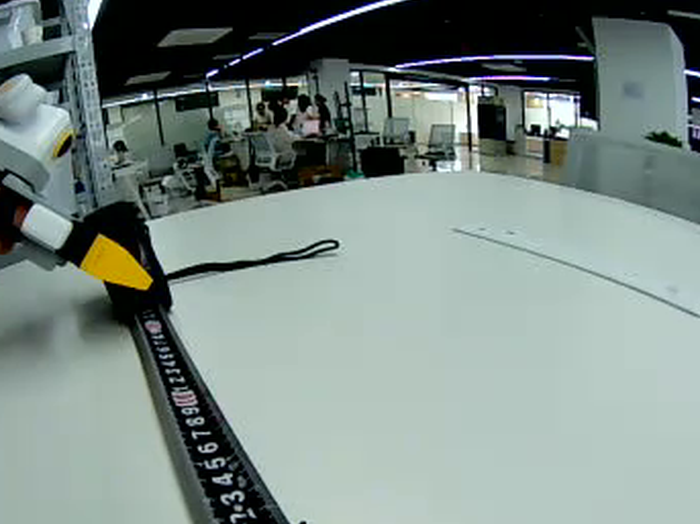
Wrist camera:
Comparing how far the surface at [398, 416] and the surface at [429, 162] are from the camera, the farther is the surface at [429, 162].
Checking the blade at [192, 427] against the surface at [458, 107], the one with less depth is the blade at [192, 427].
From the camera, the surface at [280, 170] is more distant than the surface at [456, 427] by 4.823m.
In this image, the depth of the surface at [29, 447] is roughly 0.157m.
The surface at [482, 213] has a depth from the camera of 0.610m.
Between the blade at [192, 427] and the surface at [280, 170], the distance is 5.034m.
